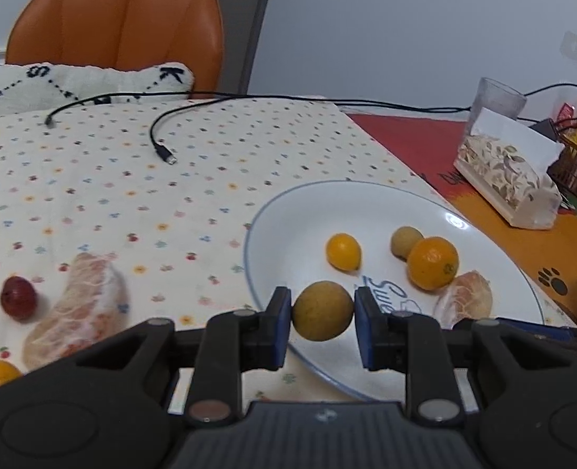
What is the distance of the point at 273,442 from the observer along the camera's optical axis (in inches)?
2.17

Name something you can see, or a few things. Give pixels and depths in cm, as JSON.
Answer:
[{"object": "plate", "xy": [276, 231], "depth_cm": 26.0}]

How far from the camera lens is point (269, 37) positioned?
1585 mm

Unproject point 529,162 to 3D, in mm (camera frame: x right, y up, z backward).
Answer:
(286, 83, -398)

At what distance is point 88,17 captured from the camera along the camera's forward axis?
650 mm

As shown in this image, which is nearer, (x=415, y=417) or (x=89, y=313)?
(x=415, y=417)

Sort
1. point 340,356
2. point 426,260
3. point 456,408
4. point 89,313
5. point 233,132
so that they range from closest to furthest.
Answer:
point 456,408 < point 89,313 < point 340,356 < point 426,260 < point 233,132

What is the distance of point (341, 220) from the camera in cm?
30.2

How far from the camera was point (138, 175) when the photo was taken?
326 mm

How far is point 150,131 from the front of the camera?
1.229 ft

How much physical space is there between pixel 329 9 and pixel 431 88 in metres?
0.55

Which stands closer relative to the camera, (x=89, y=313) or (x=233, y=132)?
(x=89, y=313)

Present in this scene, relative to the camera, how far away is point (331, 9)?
1221 mm

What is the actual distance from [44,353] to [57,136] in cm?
27.1

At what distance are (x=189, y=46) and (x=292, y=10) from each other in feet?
3.02

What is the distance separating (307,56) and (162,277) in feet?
4.41

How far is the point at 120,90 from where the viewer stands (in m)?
0.65

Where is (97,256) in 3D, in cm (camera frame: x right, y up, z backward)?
(-11.8, -1.5, -22.1)
